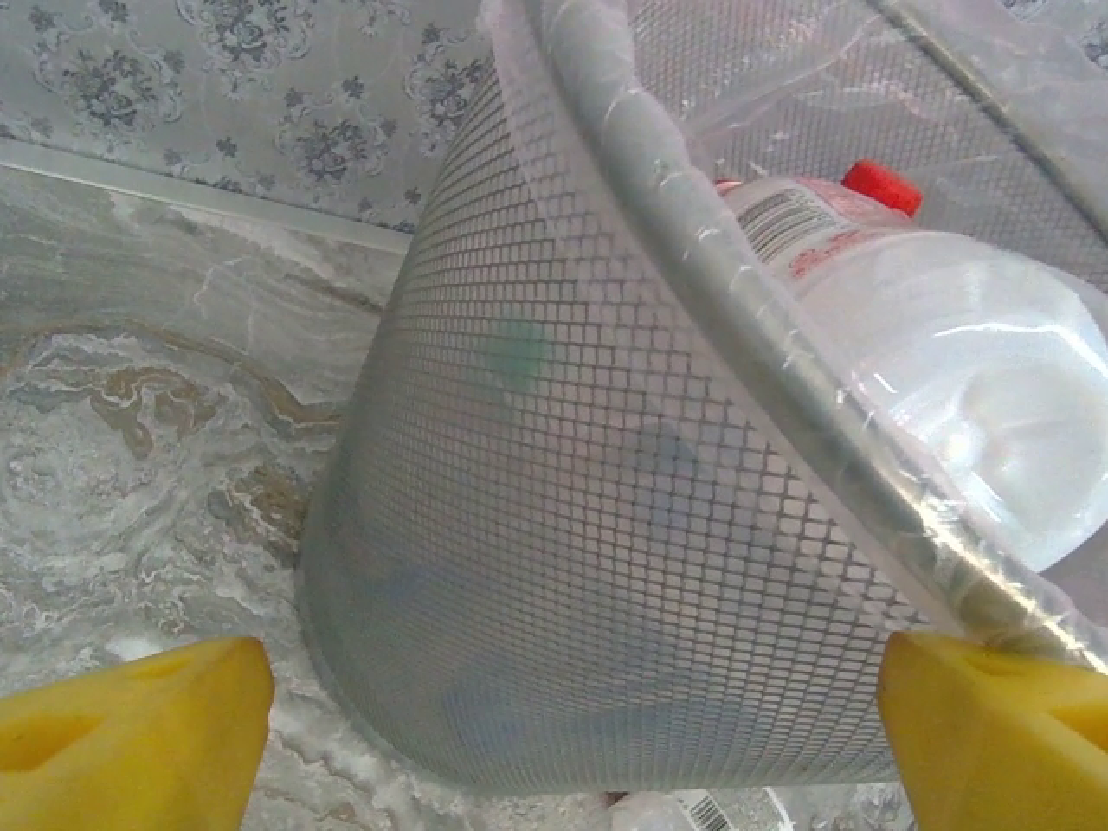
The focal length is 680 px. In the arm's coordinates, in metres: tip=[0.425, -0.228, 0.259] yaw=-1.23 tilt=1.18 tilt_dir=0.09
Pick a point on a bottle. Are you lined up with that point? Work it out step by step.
Bottle: pixel (736, 805)
Going straight down, the gripper lands: below the image
Offset right in the image ≈ 0.185 m
Offset up in the image ≈ 0.018 m
Image right, in the arm's axes = (cos(yaw), sin(yaw)) = (cos(-1.23), sin(-1.23)) = (0.334, -0.942)
Image up, in the arm's axes = (-sin(yaw), cos(yaw)) = (0.942, 0.334)
Move = offset right × image right + offset up × image up = 0.185 × (0.334, -0.942) + 0.018 × (0.942, 0.334) = (0.079, -0.168) m
New position = tip + move = (0.425, -0.228) + (0.079, -0.168) = (0.504, -0.396) m
Length of the move = √(0.079² + (-0.168)²) = 0.186 m
Lined up (within 0.02 m)? 0.186 ≥ 0.02, so no
